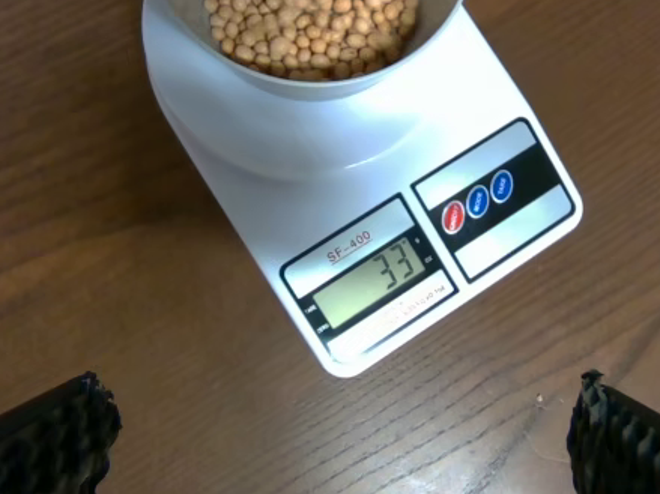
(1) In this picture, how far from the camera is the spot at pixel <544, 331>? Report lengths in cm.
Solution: 24.5
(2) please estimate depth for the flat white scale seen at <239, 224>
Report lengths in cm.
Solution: 22.1
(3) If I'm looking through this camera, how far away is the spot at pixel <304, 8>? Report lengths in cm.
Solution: 19.8
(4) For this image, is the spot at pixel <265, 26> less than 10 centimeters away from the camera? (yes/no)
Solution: no
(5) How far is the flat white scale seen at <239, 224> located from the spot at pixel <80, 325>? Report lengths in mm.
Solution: 92
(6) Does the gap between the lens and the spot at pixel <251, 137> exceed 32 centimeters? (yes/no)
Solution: no
